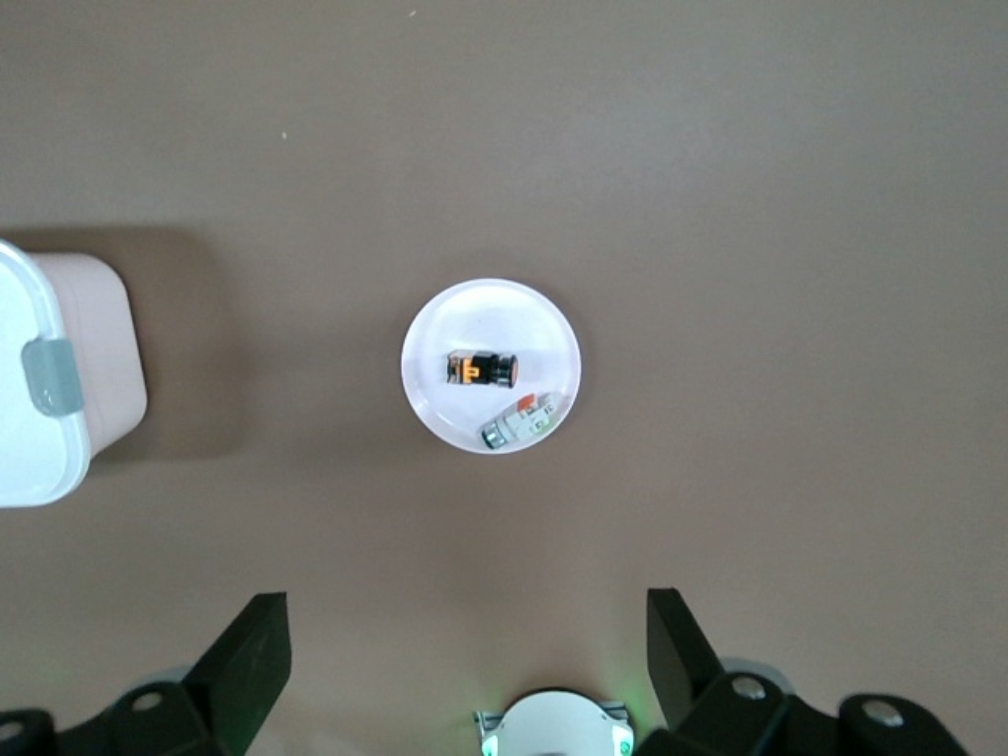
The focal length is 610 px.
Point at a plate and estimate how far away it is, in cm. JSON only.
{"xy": [498, 315], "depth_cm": 62.6}
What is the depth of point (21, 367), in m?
0.503
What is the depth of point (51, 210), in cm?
62.4
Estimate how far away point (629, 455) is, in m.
0.660
